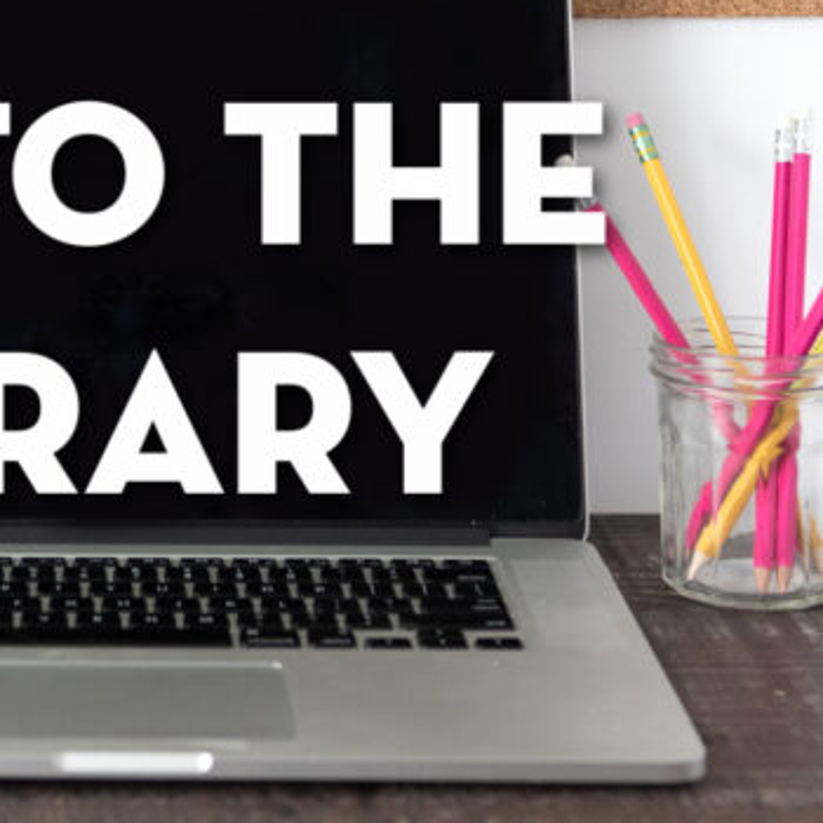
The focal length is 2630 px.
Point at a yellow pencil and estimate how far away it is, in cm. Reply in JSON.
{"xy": [680, 236], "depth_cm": 102.8}
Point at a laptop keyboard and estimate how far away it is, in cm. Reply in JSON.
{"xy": [128, 605], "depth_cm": 95.3}
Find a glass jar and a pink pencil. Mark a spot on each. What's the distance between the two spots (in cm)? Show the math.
Glass jar: pixel (751, 471), depth ≈ 99.9 cm
Pink pencil: pixel (793, 328), depth ≈ 101.9 cm
Difference across the image ≈ 5.8 cm
Depth difference = 101.9 − 99.9 = 2.0 cm
Total distance = √(difference across the image² + depth difference²) = √(5.8² + 2.0²) = 6.1 cm
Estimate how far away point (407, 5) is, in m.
1.035
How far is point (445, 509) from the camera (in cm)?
101.9
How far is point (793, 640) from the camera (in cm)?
95.5
